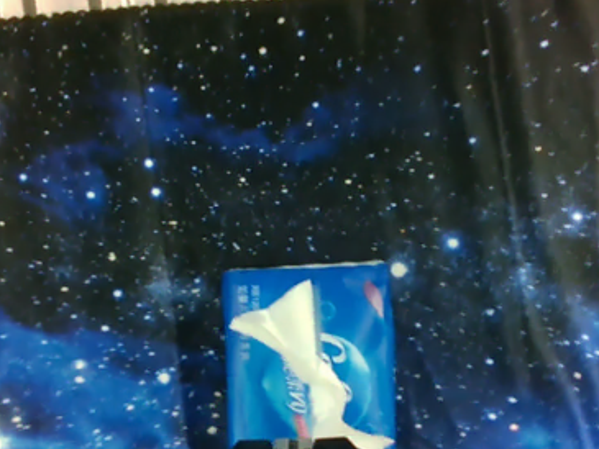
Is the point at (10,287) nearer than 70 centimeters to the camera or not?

yes

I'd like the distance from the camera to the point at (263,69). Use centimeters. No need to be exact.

46 centimeters

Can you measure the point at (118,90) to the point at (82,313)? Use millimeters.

138 millimeters

